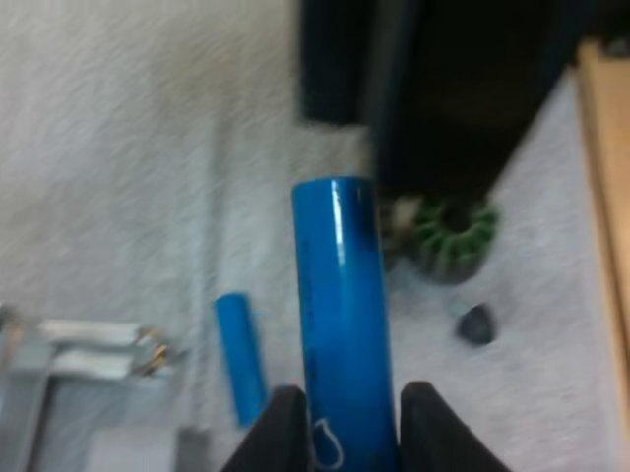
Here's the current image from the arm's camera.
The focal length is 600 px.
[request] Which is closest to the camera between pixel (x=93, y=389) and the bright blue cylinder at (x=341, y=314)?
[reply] Pretty sure it's the bright blue cylinder at (x=341, y=314).
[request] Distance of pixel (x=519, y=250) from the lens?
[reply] 313 mm or so.
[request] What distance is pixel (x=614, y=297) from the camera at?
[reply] Roughly 301 mm from the viewpoint.
